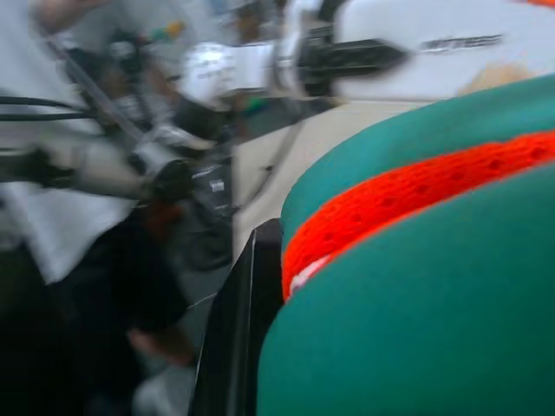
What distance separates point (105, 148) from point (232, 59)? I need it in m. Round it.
0.16
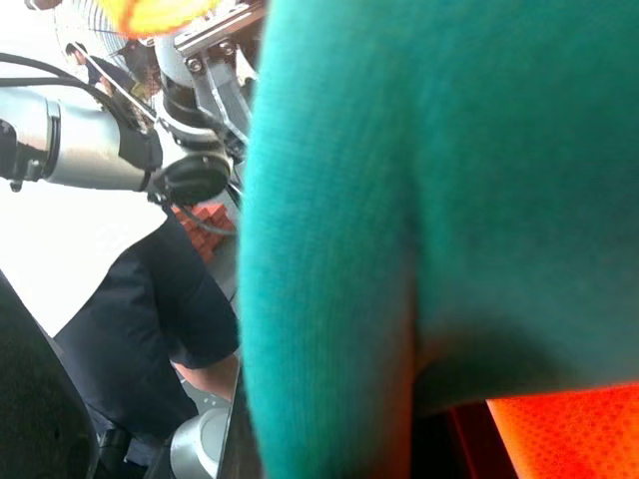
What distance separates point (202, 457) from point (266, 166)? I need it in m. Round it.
0.41
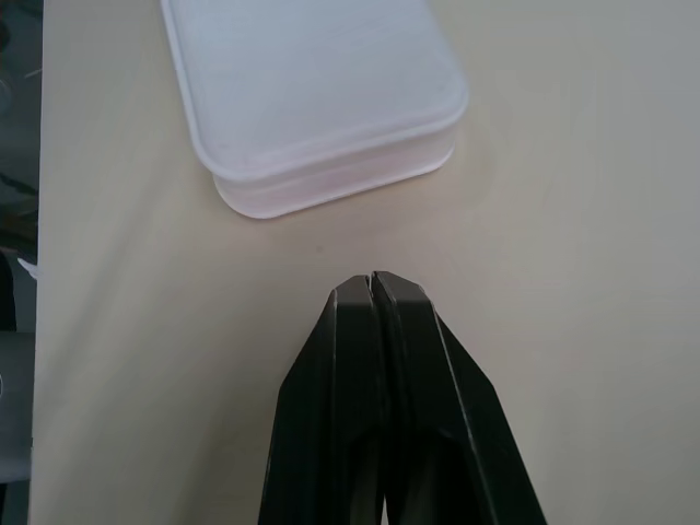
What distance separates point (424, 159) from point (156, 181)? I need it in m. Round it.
0.08
